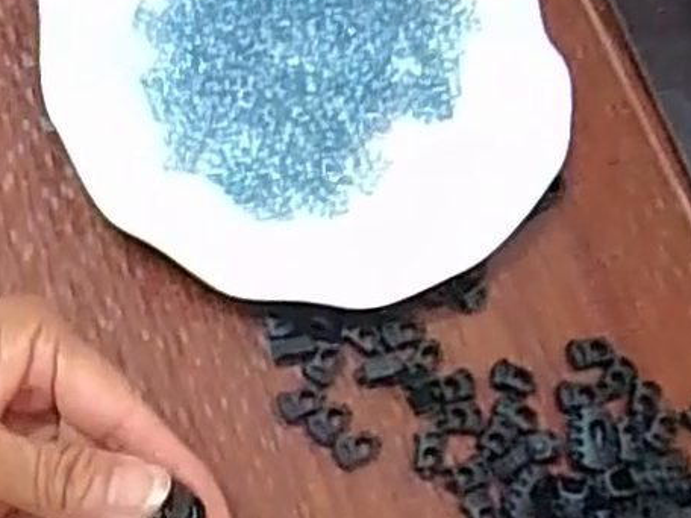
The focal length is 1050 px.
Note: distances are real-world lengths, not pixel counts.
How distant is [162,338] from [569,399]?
0.143m

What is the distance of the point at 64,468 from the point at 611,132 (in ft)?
0.850

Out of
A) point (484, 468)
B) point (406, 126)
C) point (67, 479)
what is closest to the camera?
point (67, 479)

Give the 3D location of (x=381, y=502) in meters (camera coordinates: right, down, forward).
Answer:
(0.011, 0.081, 0.355)

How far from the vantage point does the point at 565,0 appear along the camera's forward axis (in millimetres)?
448

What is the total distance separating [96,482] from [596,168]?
237 mm

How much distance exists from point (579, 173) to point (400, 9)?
9.2 centimetres

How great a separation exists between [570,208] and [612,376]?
0.216 feet

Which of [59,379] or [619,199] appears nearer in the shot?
[59,379]

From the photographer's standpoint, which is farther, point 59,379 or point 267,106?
point 267,106

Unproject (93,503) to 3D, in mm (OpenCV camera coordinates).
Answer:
(-67, 65, 272)

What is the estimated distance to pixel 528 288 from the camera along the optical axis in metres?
0.392

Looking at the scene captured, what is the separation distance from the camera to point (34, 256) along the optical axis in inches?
13.86

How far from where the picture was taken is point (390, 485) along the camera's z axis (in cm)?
35.7

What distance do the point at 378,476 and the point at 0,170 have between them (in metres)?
0.168

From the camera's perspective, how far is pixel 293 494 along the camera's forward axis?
35.1 cm

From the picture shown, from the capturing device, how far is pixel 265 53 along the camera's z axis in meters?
0.385

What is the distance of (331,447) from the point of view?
1.159ft

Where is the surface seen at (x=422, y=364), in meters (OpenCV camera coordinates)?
(0.026, 0.036, 0.369)

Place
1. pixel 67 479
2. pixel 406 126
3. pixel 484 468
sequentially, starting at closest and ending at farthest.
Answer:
pixel 67 479 → pixel 484 468 → pixel 406 126

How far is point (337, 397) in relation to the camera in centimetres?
36.0

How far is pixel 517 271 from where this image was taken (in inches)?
15.45

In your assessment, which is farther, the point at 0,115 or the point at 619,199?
the point at 619,199
